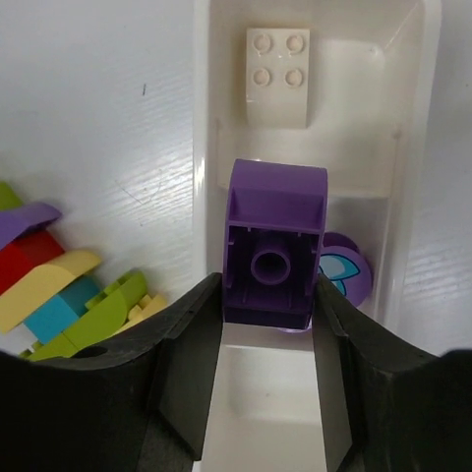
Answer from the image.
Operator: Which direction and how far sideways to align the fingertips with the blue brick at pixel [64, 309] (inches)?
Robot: left by 4.8 inches
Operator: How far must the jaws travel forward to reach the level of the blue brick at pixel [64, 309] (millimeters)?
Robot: 28 millimeters
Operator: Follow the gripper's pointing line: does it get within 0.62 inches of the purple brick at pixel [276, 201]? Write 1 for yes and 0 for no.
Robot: 0
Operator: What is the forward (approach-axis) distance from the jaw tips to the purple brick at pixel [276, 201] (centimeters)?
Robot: 0.6 centimeters
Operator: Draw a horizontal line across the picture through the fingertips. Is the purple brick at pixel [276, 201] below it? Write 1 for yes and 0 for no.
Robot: 0
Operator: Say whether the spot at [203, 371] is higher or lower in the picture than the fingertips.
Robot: lower
